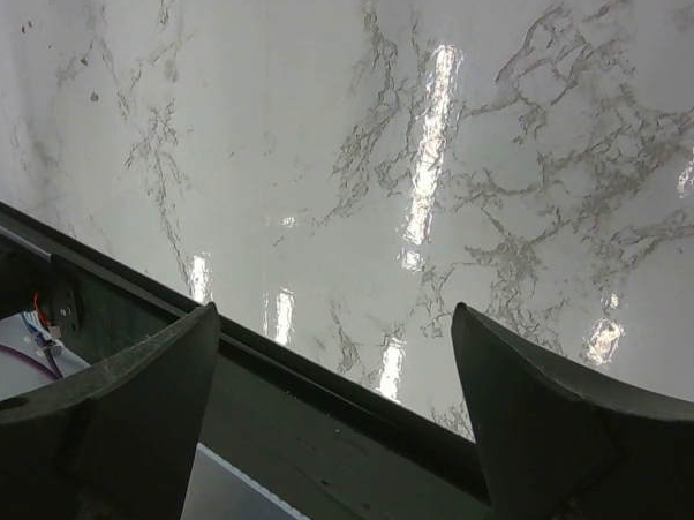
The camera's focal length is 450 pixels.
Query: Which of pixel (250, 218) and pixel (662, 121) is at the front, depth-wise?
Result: pixel (662, 121)
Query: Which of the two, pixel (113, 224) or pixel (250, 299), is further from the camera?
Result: pixel (113, 224)
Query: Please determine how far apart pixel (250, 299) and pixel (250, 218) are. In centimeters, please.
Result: 6.1
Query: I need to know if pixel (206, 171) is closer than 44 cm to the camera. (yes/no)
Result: yes
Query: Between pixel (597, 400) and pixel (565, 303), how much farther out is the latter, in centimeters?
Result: 13.0
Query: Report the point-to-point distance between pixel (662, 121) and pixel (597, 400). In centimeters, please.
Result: 13.7
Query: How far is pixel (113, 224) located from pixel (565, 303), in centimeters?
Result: 34.9
